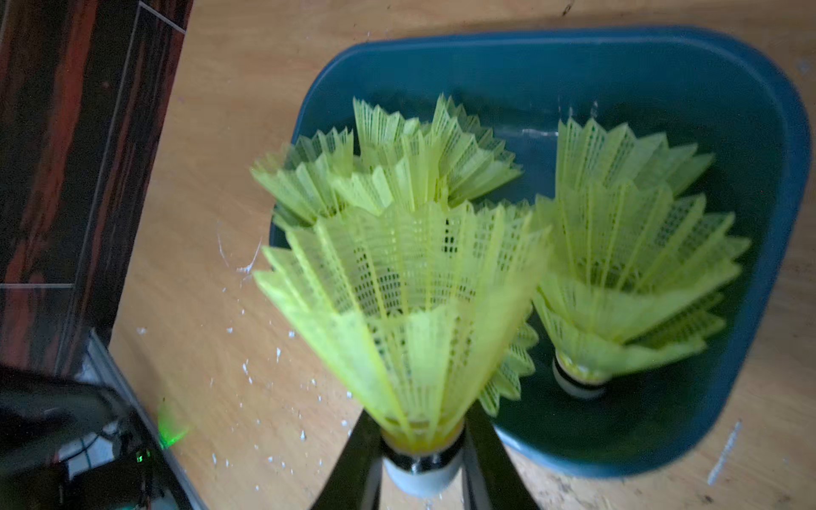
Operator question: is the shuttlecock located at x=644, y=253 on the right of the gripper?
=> Yes.
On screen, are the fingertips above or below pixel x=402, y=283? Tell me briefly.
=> The fingertips appear below pixel x=402, y=283 in the frame.
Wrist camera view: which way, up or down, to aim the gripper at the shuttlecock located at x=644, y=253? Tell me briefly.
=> Up, in its own frame.
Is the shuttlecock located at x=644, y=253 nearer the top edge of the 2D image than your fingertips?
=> Yes.
